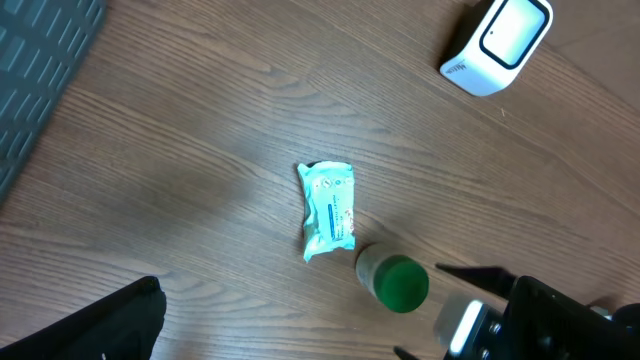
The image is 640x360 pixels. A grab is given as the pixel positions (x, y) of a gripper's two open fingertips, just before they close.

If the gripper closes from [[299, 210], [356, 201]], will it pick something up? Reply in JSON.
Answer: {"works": true}

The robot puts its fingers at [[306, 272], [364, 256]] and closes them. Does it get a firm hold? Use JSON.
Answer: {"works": false, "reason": "misses"}

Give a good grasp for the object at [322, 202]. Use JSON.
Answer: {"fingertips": [[299, 210], [354, 205]]}

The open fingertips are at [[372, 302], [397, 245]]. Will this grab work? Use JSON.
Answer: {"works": true}

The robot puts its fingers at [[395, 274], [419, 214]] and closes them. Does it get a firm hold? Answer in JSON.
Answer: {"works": false, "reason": "finger_hits_object"}

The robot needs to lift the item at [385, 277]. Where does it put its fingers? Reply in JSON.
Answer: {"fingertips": [[375, 307], [412, 250]]}

